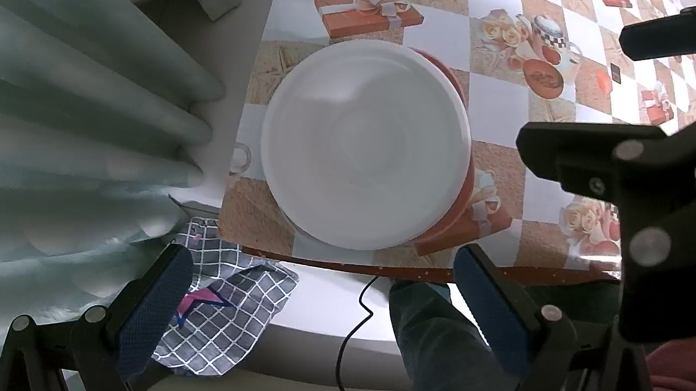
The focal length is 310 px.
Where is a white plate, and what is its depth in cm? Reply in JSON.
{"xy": [365, 145], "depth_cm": 23.3}
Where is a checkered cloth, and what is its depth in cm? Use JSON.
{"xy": [216, 335], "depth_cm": 59.4}
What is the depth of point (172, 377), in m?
0.53
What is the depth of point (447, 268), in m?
0.24
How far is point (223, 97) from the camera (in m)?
0.88
